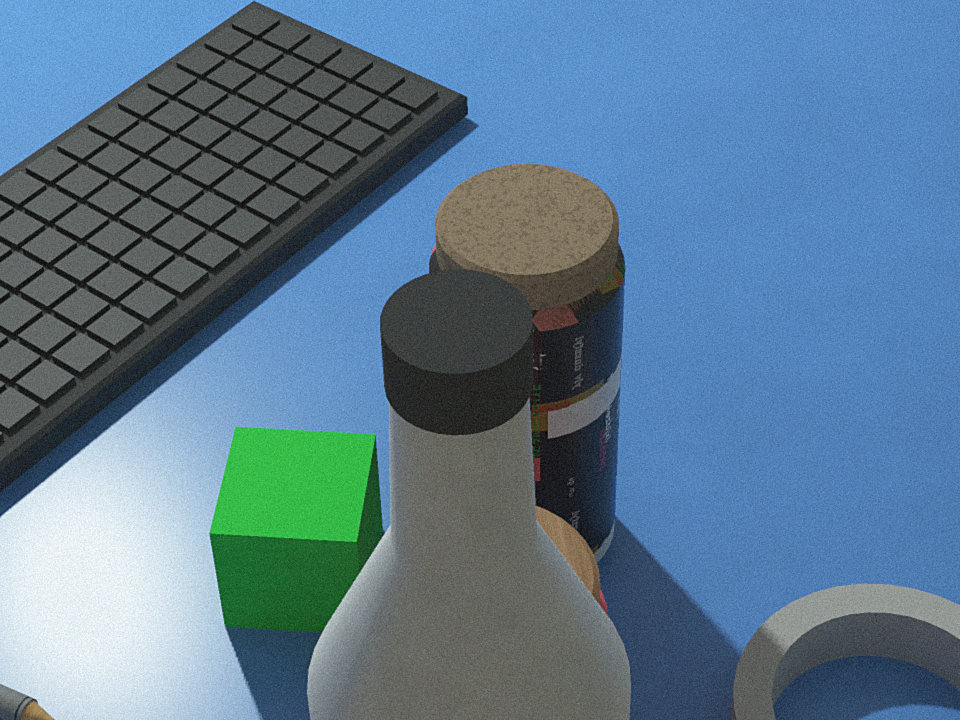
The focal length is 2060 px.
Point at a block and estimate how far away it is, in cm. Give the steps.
Pixel: (294, 525)
Endpoints: (290, 630), (301, 430)
Size in the image = sqrt((301 - 290)**2 + (630 - 430)**2) = 200 px
Actual size ~ 7.1 cm
Depth = focal length * actual size / size in the image = 2060 * 7.1 / 200 = 73.1 cm
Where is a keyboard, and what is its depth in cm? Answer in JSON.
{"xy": [185, 207], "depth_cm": 87.7}
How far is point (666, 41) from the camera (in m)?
0.981
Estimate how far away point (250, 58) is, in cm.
94.9
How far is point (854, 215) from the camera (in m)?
0.887
